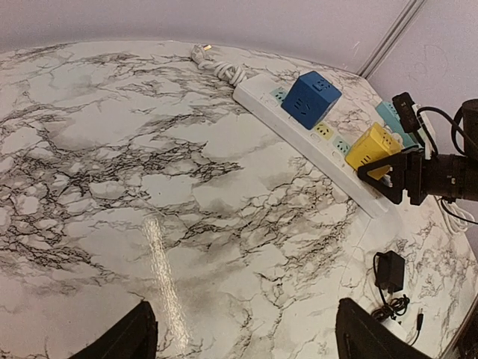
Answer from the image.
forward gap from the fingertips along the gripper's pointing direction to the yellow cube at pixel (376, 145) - 0.240 m
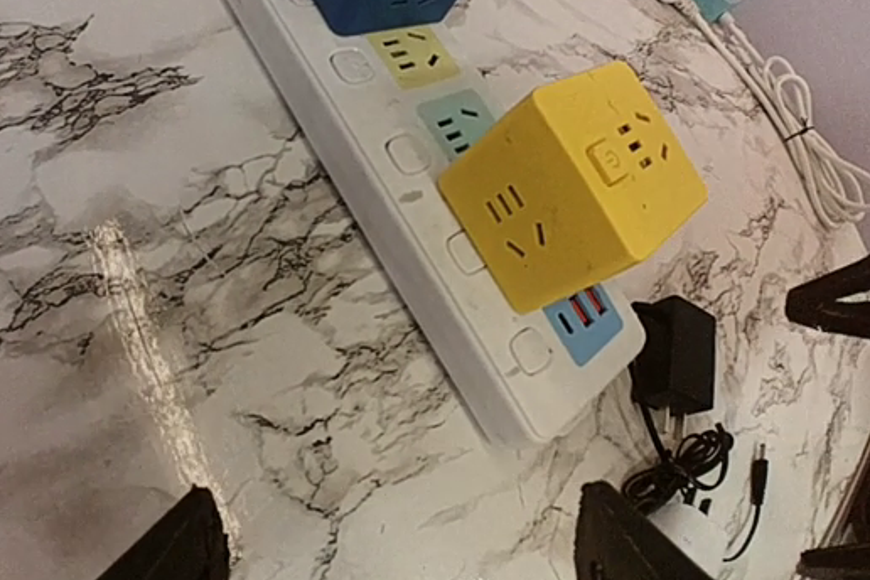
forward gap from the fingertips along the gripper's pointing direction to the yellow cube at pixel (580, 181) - 0.083 m
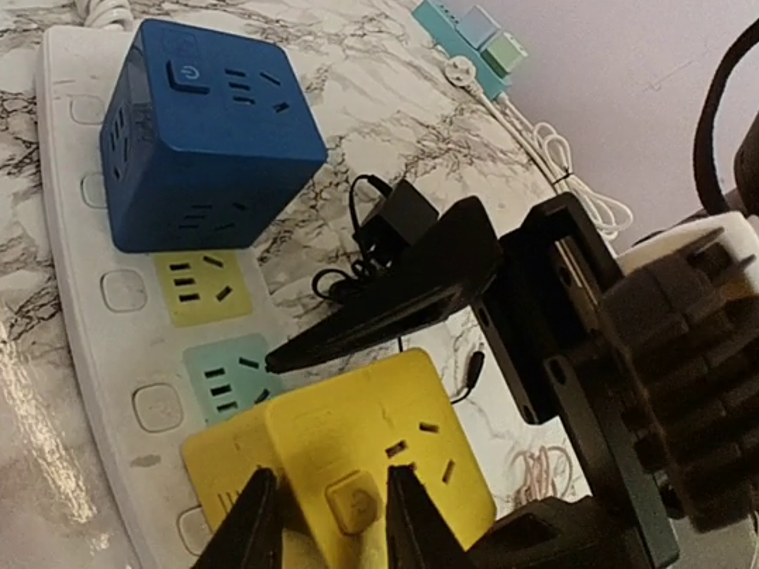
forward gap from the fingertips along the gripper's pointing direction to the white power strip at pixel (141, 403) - 0.040 m
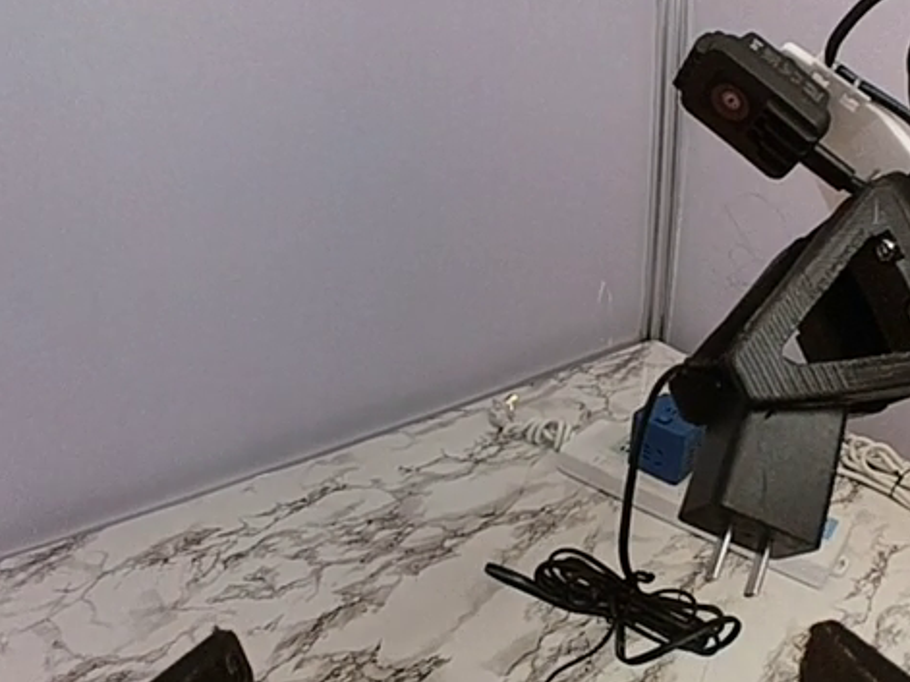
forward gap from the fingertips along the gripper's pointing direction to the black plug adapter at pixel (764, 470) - 0.067 m
